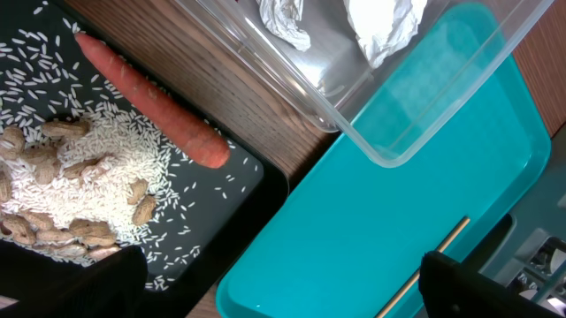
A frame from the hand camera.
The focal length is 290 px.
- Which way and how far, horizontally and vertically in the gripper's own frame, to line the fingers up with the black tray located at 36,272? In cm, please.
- Left by 19.7 cm, down by 10.9 cm.
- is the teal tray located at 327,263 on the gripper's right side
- Yes.
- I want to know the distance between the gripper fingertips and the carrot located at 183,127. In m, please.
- 0.148 m.
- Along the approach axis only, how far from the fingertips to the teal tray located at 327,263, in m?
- 0.181 m.
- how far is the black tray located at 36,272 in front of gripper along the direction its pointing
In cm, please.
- 9.3 cm.
